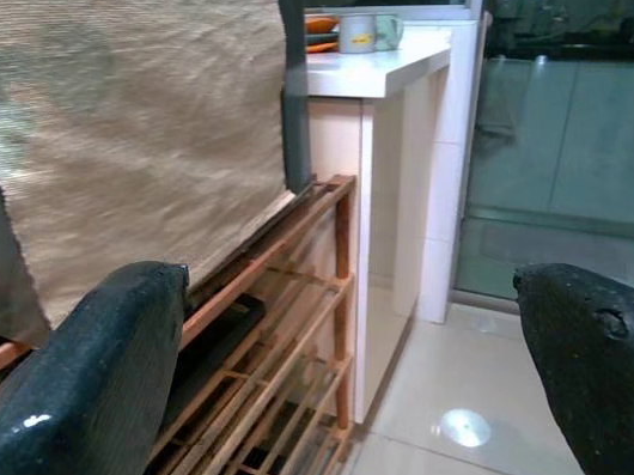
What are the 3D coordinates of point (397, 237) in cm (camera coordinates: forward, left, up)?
(96.5, -16.4, 0.0)

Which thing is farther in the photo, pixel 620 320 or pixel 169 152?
pixel 169 152

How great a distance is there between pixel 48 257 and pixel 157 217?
0.291 feet

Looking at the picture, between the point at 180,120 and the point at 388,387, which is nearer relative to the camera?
the point at 180,120

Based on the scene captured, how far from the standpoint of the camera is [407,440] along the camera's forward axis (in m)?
0.996

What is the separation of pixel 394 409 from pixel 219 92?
0.861 m

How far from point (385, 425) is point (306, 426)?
274mm

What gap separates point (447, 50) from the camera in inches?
40.73

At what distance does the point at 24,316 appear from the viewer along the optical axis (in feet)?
1.120

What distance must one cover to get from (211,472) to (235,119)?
352 mm

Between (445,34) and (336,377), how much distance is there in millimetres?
779

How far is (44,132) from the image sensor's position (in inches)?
11.14

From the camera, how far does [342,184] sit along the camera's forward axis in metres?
0.733

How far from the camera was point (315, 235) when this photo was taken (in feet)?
2.465

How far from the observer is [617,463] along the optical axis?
71 mm

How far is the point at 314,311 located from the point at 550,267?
2.321 feet

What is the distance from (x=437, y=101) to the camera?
109.5 cm

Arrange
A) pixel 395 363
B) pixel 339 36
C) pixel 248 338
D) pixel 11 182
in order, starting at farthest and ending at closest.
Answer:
pixel 395 363 → pixel 339 36 → pixel 248 338 → pixel 11 182

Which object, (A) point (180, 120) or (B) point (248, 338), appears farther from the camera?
(B) point (248, 338)

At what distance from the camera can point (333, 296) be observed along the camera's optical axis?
2.697 ft

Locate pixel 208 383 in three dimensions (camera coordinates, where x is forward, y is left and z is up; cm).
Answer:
(58.5, 13.3, -17.9)

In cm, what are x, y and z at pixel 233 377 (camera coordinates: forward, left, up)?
(63.6, 11.1, -18.6)

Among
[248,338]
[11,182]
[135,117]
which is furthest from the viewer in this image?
[248,338]
